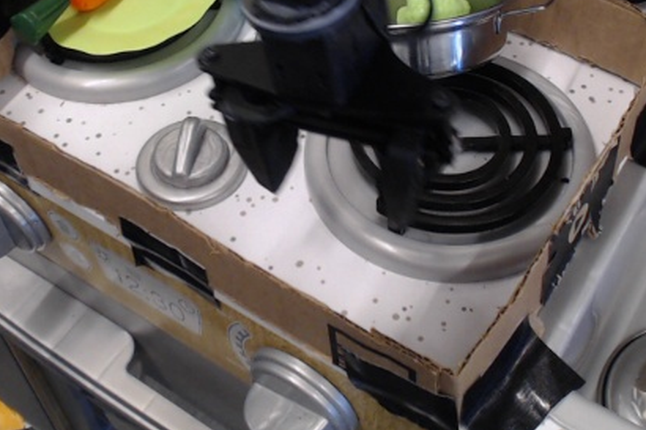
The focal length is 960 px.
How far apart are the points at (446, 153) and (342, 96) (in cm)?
4.3
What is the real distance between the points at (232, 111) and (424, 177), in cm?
8.2
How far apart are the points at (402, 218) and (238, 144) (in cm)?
7.0
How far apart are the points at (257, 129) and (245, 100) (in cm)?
1.4
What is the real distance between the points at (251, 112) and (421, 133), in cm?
6.6
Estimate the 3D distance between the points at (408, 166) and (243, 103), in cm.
6.8
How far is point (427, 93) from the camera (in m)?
0.331
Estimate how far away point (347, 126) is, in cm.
35.3
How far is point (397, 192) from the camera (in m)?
0.354
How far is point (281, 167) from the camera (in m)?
0.397
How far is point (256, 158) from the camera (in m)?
0.378
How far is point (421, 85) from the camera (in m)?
0.334
